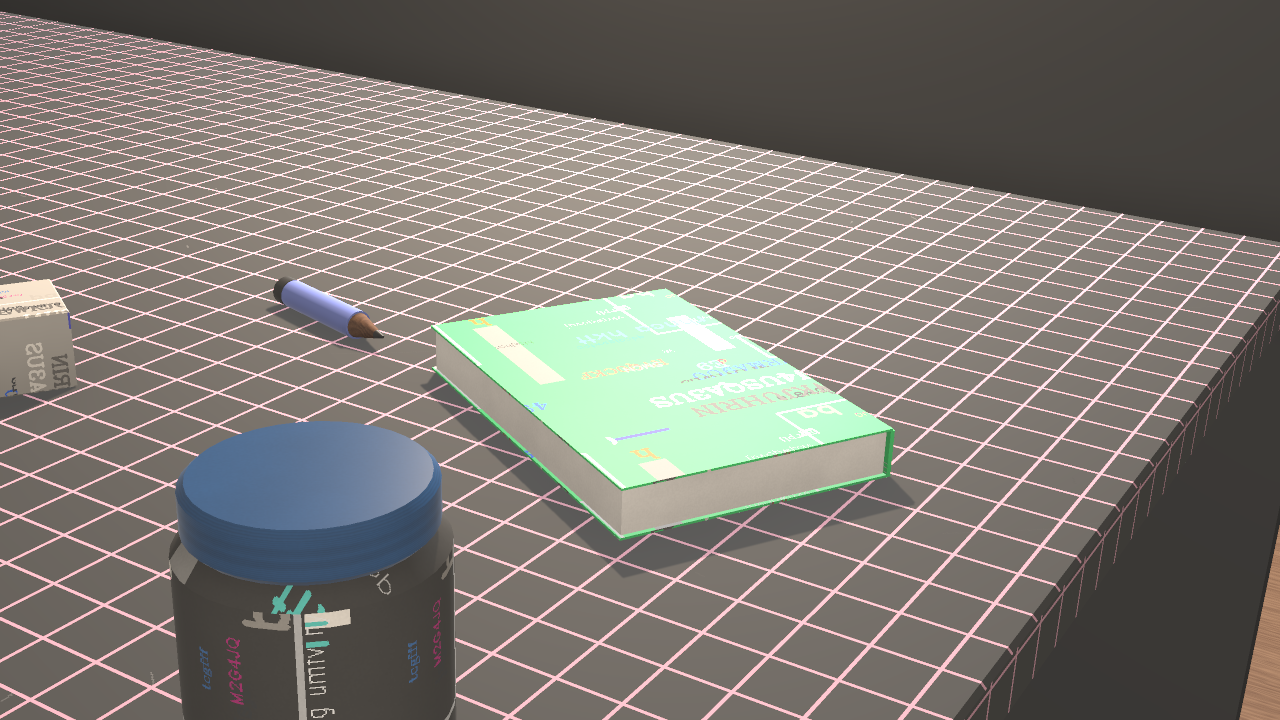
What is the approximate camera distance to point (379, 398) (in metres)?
0.704

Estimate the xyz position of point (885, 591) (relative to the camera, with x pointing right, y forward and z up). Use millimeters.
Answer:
(87, 562, -82)

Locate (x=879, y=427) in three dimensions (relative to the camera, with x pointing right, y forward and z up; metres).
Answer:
(0.097, 0.640, -0.027)

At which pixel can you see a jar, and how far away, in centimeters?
(314, 578), 37.8 centimeters

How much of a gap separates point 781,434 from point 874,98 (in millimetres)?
503

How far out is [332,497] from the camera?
0.391 m

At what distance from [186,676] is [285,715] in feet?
0.105

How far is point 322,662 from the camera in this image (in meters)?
0.384

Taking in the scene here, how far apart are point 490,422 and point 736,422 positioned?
11.2 cm

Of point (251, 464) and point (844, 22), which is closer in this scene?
point (251, 464)

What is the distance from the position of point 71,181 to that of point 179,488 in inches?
26.39

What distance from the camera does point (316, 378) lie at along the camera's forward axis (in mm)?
722

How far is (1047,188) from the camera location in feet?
3.387

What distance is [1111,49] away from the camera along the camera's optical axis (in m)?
0.983

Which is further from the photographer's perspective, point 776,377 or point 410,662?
point 776,377

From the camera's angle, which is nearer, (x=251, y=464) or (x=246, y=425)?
(x=251, y=464)

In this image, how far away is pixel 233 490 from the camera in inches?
15.47

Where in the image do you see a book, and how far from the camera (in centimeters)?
[658,410], 64.8 centimeters

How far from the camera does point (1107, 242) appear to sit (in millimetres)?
953
